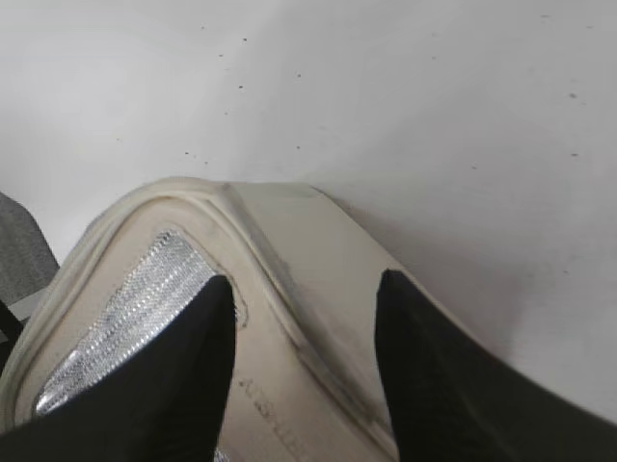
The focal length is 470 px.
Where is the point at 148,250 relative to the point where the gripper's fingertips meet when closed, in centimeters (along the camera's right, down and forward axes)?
(-5.5, -1.2, 4.4)

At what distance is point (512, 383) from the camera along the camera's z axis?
7.3 cm

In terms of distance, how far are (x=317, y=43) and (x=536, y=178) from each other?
0.136m

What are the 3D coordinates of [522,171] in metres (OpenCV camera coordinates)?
(0.105, -0.021, 0.236)

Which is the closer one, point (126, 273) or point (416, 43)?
point (126, 273)

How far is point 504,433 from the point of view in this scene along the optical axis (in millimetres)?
59

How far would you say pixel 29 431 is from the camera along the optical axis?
61mm

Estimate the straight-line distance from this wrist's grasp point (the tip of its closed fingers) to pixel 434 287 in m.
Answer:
0.153

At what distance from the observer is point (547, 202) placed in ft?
0.767

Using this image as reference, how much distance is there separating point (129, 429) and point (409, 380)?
0.173ft

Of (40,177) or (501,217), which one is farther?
(40,177)

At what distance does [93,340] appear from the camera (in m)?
0.175

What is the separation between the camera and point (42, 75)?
338 millimetres

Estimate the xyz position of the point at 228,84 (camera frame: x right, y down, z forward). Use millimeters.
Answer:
(-50, -78, 287)

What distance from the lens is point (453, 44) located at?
24.0 cm

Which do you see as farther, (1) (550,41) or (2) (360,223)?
(2) (360,223)

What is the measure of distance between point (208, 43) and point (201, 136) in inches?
2.19

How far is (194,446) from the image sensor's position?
83 mm

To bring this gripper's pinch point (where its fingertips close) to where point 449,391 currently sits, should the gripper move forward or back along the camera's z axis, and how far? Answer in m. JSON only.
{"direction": "back", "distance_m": 0.051}

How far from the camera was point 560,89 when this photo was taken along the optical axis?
0.226 meters

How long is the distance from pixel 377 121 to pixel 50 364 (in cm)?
18.9

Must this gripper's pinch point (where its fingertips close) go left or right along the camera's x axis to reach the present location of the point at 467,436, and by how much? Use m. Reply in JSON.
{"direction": "right", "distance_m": 0.021}

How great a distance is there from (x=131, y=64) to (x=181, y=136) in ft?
0.195

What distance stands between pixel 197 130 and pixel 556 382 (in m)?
0.246

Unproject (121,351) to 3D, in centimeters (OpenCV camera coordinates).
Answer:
(-6.8, 5.0, 17.2)

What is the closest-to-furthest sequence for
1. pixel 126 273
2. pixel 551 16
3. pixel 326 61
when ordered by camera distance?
1. pixel 126 273
2. pixel 551 16
3. pixel 326 61

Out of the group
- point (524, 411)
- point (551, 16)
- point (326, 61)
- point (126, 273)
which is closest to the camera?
point (524, 411)
